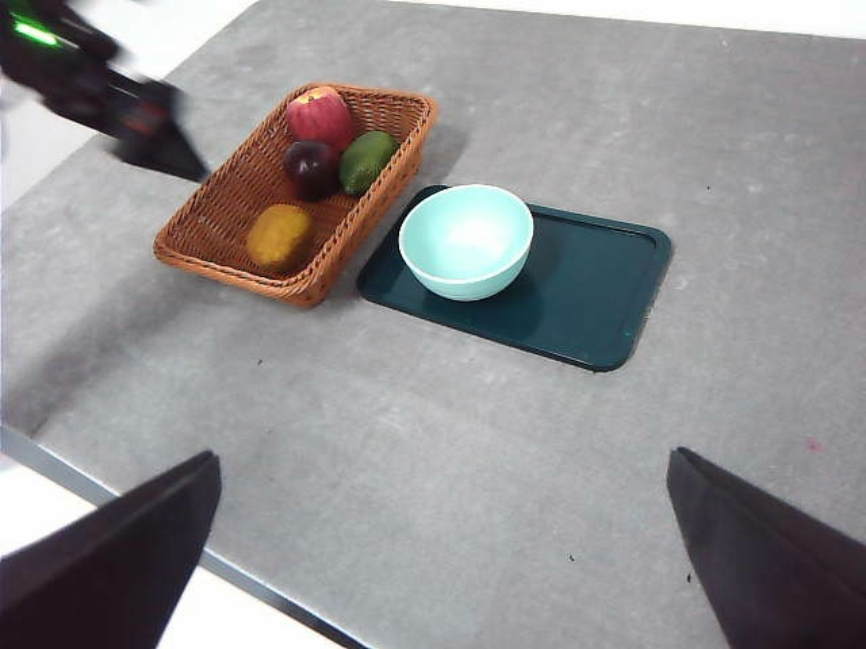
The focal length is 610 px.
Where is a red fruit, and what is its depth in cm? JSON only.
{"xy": [318, 116], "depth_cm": 66.1}
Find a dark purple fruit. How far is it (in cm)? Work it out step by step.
Position in the image: (313, 165)
Edge pixels: (311, 141), (311, 200)
Apparent size = 200 − 141 = 59 px
True size ≈ 6.1 cm
Distance from the camera = focal length × true size / apparent size = 610 × 6.1 / 59 = 63.1 cm
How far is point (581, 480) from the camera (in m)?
0.447
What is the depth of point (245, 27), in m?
0.981
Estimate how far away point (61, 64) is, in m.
0.415
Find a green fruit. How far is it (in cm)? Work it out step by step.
Position in the image: (368, 162)
Edge pixels: (342, 188), (384, 132)
Apparent size = √((384 − 342)² + (188 − 132)²) = 70 px
True size ≈ 7.5 cm
Distance from the camera = focal length × true size / apparent size = 610 × 7.5 / 70 = 65.4 cm
